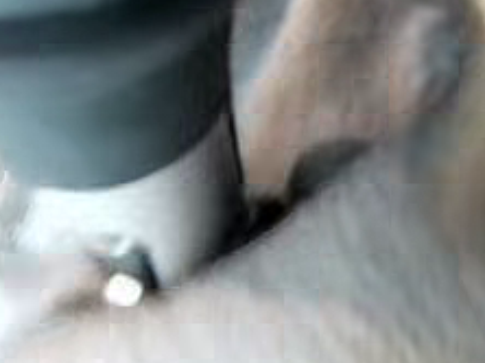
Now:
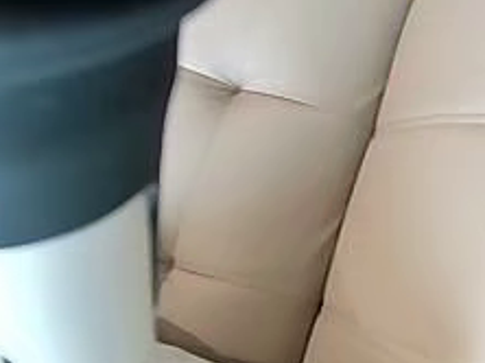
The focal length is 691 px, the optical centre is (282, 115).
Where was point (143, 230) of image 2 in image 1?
on the gripper
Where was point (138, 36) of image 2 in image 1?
on the gripper
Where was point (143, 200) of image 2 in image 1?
on the gripper
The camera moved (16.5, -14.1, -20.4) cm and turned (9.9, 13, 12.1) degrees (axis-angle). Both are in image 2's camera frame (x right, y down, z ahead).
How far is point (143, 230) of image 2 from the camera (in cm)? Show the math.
Same point in image 1: it moves with the camera, so can't triangulate
Estimated depth ≈ 7.2 cm
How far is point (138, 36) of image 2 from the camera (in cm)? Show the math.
Same point in image 1: it moves with the camera, so can't triangulate
Estimated depth ≈ 5.7 cm
